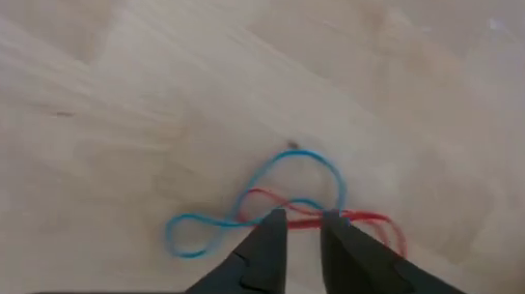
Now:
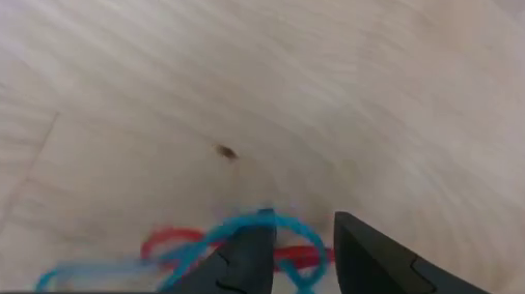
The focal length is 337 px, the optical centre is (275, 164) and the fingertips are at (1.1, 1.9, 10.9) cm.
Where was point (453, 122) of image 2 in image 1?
[429, 126]
